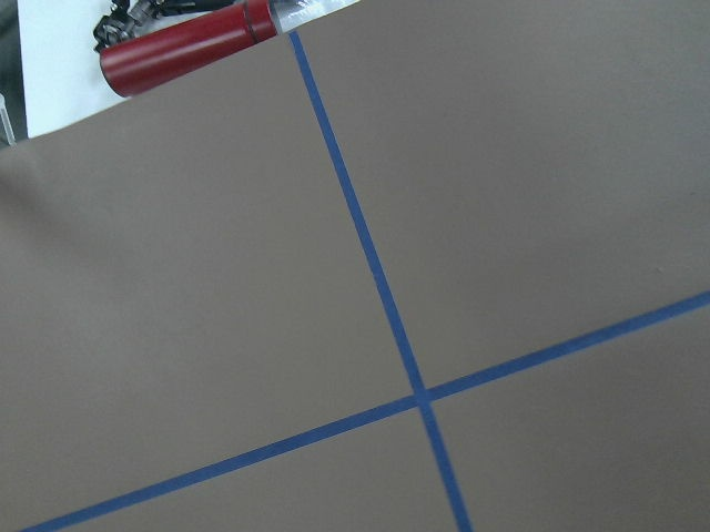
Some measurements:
Input: Depth of the point at (529, 500) from the viewer?
Output: 372 millimeters
Input: What's the z-distance of the point at (676, 280) from the camera?
Output: 395 millimeters
Input: How far apart are the point at (529, 500) and the point at (234, 492) in real space, point to point?
Output: 226 millimeters
Input: Camera-to-point at (234, 492) range?
Output: 413 millimeters
Input: Let me check the distance from the point at (83, 401) to the point at (629, 367).
Output: 455 millimeters
Input: Find out if the point at (667, 255) is farther than 700 millimeters from the camera
(yes/no)
Output: No
